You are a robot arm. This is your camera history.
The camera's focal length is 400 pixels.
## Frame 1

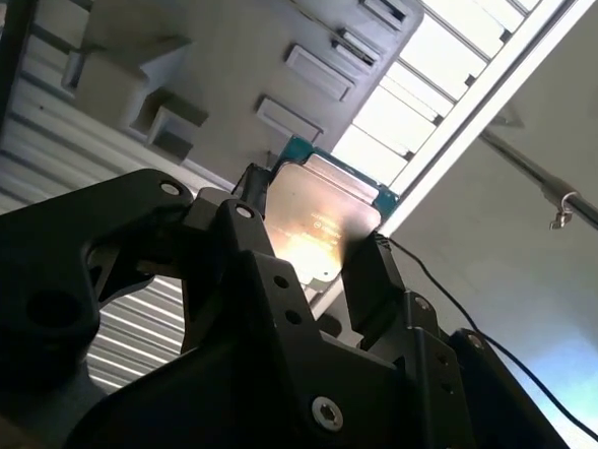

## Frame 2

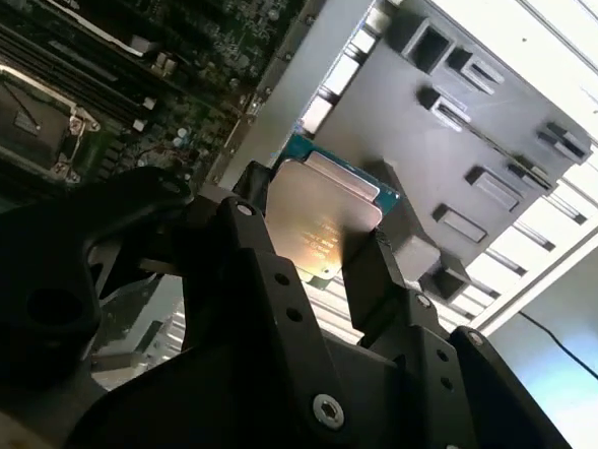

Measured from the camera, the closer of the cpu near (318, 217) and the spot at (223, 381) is the spot at (223, 381).
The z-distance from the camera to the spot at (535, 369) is 1794 millimeters.
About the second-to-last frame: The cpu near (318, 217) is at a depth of 143 millimeters.
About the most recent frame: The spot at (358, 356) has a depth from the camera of 86 millimeters.
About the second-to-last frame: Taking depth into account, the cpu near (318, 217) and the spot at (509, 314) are 1722 millimeters apart.
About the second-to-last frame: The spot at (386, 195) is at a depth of 140 millimeters.
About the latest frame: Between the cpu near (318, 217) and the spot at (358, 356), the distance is 61 millimeters.
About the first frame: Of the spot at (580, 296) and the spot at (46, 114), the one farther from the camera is the spot at (580, 296).
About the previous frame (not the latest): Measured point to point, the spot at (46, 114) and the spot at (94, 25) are 94 millimeters apart.
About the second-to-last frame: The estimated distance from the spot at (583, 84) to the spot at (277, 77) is 1181 millimeters.
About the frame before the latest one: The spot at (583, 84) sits 1128 millimeters from the camera.
